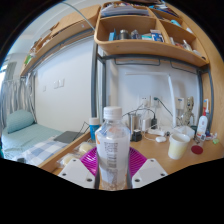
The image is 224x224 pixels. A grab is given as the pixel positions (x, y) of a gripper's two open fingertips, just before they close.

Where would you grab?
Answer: [[154, 139], [166, 139]]

